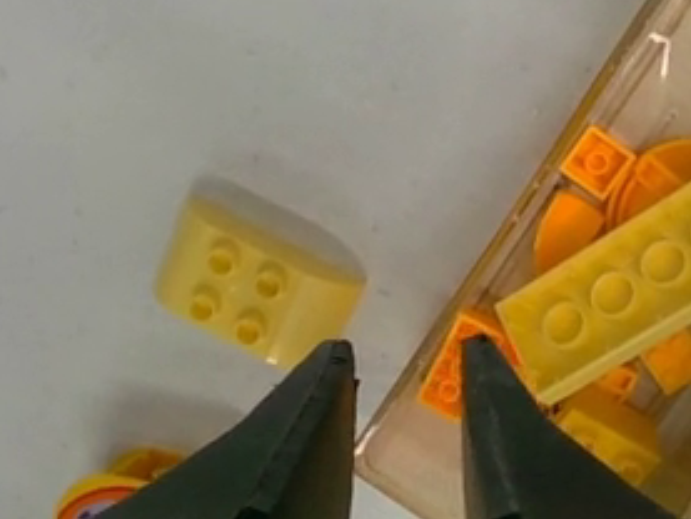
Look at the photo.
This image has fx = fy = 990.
To fit around the yellow block, the fingers should spread 4 cm.
A straight line from the long yellow brick at (674, 255) to the yellow block at (258, 280) would be 12 cm long.
The longest side of the yellow block is approximately 6 cm.
